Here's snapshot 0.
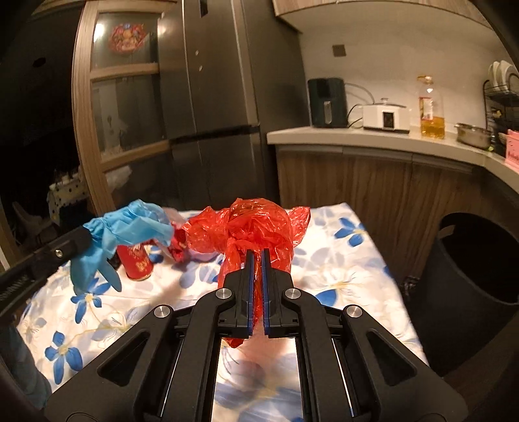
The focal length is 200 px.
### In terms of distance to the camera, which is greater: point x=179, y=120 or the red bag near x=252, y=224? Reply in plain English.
Point x=179, y=120 is more distant.

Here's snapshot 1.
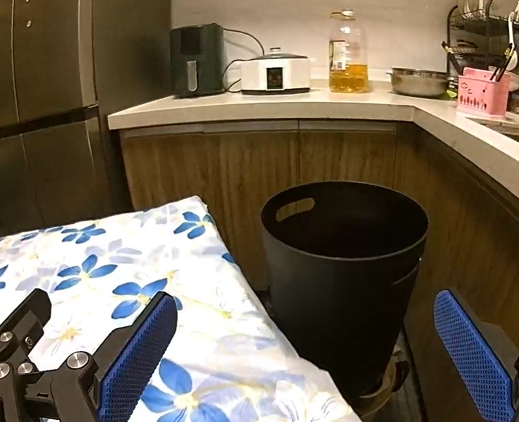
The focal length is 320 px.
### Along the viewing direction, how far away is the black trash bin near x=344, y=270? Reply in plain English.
That's 31.4 centimetres.

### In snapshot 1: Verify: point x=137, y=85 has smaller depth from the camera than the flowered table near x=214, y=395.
No

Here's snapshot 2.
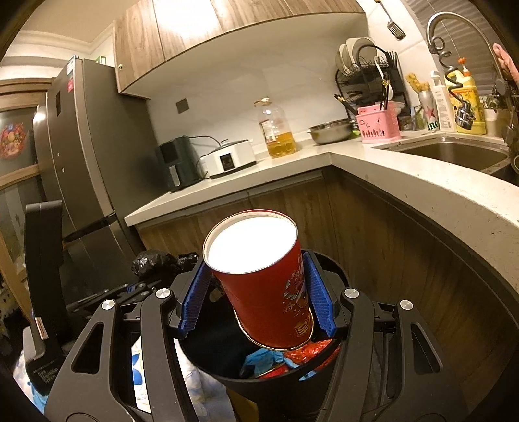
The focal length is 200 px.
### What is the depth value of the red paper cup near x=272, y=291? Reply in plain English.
8.9 centimetres, roughly.

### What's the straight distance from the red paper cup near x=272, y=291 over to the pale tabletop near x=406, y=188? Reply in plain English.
That's roughly 25.6 centimetres.

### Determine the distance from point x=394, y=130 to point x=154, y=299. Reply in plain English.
Around 73.2 centimetres, point to point.

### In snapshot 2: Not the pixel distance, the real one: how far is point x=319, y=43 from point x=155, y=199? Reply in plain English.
Just about 150.6 centimetres.

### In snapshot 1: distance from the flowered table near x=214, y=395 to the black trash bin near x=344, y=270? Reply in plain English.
~18.0 centimetres

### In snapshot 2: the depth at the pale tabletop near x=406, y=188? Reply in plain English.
Roughly 22.4 centimetres from the viewpoint.

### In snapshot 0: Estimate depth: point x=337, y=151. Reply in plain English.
Close to 73.9 centimetres.

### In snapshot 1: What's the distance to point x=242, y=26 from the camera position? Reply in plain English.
The camera is 128.2 centimetres from point x=242, y=26.

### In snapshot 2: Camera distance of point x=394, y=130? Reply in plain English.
Looks like 50.9 centimetres.

